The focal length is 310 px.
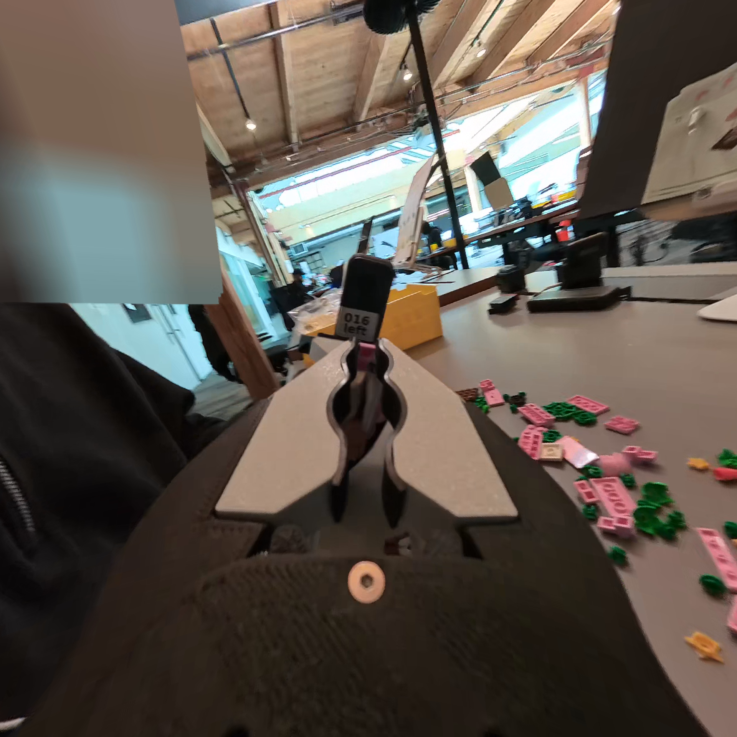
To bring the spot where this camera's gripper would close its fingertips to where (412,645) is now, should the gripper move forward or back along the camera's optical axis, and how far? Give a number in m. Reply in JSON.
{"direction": "back", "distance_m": 0.109}

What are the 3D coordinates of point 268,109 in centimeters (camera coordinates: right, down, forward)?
(-150.2, -389.4, 464.3)

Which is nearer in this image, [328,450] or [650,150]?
[328,450]

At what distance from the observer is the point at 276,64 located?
382.4 cm

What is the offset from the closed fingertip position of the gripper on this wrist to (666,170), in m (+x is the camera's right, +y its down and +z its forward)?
(0.318, -0.197, 0.177)

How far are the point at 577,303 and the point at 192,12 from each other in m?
2.639

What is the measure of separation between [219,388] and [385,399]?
15.123 feet

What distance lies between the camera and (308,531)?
7.0cm

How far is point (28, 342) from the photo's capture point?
9.16 inches

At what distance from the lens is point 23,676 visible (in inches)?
5.47

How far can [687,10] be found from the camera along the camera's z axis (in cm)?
31.6

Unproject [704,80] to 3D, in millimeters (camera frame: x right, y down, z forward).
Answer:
(329, -283, 303)

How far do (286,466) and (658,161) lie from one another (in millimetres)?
494

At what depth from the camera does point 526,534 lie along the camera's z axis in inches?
2.39

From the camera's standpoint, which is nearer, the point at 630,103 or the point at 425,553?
the point at 425,553

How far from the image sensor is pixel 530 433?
0.267 m

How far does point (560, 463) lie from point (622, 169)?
37.9cm

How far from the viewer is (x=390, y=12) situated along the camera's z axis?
1453 mm

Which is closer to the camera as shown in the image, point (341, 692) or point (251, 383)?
point (341, 692)

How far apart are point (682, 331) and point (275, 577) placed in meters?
0.486

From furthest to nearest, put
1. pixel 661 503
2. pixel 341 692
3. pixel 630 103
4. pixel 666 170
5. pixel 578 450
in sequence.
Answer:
pixel 630 103 > pixel 666 170 > pixel 578 450 > pixel 661 503 > pixel 341 692

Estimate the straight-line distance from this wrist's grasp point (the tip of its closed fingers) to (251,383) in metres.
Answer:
2.022

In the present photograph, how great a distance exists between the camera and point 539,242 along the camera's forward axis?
139.61 inches

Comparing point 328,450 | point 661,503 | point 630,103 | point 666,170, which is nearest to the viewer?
point 328,450

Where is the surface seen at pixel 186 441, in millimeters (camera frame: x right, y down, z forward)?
(-219, 88, 373)

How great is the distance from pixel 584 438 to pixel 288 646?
280 mm

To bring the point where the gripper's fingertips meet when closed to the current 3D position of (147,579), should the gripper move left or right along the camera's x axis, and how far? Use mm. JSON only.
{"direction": "left", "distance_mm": 38}
